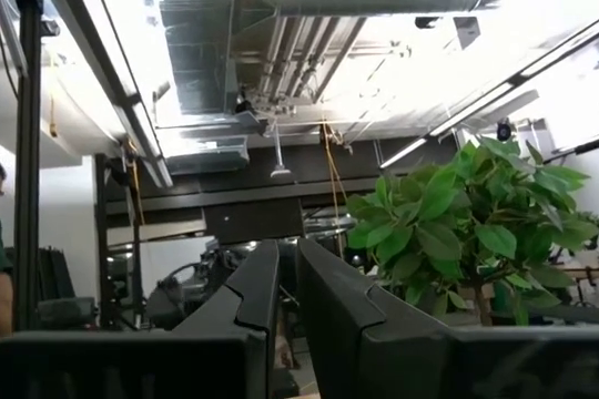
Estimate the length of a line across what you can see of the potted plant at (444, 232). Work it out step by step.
True size ≈ 22.8 cm
Edge pixels: (348, 235), (595, 228)
Apparent size = √((595 − 348)² + (235 − 228)²) = 247 px
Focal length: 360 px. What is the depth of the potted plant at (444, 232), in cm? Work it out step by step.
Distance = focal length × true size ÷ apparent size = 360 × 22.8 ÷ 247 = 33.2 cm
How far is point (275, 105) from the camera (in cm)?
391.3
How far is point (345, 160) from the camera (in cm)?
498.2
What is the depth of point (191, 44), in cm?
260.3
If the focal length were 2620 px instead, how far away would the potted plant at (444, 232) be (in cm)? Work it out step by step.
Distance = focal length × true size ÷ apparent size = 2620 × 22.8 ÷ 247 = 241.8 cm
